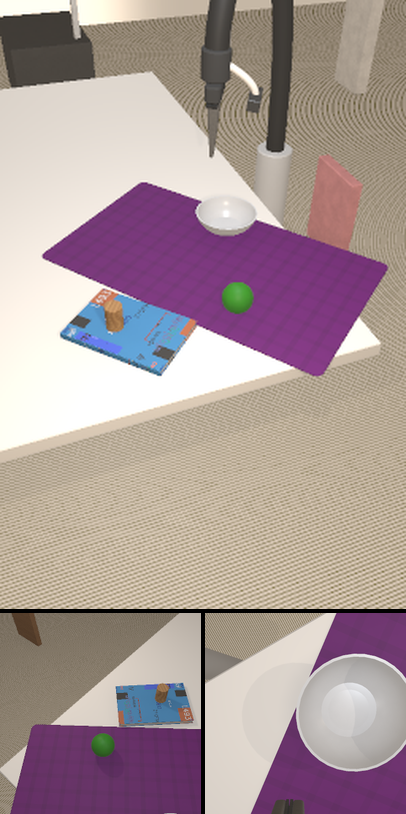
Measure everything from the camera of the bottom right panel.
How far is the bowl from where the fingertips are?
15.2 cm
